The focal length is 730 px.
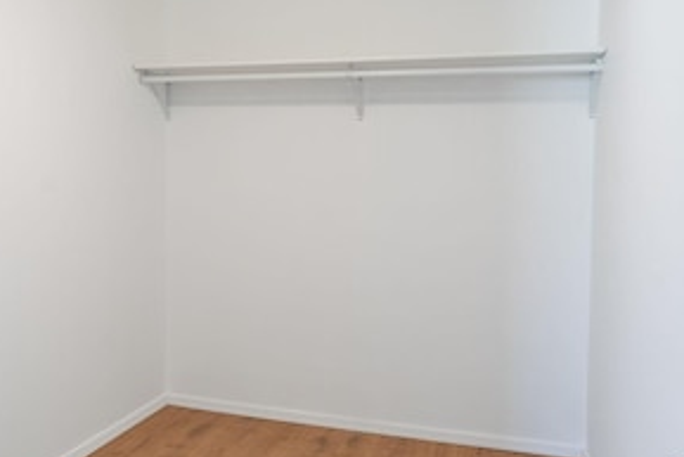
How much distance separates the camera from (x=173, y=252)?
4.33 m

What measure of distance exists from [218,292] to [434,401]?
1336 mm

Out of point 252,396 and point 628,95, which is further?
point 252,396

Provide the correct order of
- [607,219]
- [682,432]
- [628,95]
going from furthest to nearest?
1. [607,219]
2. [628,95]
3. [682,432]

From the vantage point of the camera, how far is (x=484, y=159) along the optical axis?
396cm

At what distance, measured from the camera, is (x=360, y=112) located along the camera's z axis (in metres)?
4.06

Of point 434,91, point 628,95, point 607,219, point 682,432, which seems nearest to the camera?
point 682,432

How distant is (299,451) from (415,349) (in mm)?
827

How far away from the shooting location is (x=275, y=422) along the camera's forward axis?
4.21m

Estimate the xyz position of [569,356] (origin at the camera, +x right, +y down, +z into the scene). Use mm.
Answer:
(1089, 628, 3933)

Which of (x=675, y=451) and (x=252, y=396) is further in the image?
(x=252, y=396)

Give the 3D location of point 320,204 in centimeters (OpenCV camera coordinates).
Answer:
(-14, -14, 414)

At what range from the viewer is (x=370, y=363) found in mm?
4135

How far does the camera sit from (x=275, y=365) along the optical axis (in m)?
4.25

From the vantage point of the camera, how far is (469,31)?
398cm

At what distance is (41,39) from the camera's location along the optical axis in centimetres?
303

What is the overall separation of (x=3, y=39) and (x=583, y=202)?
2.84 meters

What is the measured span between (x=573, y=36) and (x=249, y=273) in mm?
2111

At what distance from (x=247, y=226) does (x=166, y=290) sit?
25.5 inches

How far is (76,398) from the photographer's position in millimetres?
3398

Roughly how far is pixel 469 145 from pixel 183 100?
1652 millimetres

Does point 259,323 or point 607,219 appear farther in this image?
point 259,323

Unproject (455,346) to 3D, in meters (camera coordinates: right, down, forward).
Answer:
(0.56, 0.62, 4.04)
